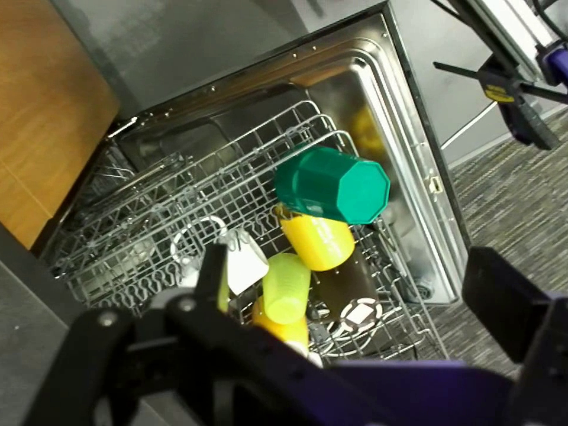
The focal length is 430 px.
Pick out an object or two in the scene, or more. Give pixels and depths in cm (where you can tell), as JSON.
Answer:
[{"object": "yellow cup", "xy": [320, 242], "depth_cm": 59.6}, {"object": "green cup", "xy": [333, 183], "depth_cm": 43.4}, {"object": "dishwasher rack", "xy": [237, 194]}]

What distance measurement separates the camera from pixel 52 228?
0.539m

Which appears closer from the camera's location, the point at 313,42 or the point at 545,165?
the point at 313,42

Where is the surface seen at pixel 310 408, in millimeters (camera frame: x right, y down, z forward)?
(4, 33, 72)

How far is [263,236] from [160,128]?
1.170 ft

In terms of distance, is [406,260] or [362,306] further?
[406,260]

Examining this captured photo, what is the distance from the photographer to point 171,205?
0.527 m

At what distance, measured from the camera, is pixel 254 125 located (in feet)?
2.403

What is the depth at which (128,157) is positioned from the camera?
0.957 m

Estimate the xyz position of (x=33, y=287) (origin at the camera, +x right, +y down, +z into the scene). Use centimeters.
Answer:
(-21.3, 6.3, 36.3)

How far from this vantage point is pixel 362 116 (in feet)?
2.190

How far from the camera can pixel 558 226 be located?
161.8 centimetres

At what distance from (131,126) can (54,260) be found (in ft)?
1.527

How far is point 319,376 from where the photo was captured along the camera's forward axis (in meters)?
0.082

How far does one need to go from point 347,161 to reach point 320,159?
3.7 cm

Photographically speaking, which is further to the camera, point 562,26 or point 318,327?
point 318,327

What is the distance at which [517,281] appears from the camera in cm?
13.3

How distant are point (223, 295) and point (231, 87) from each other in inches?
26.41
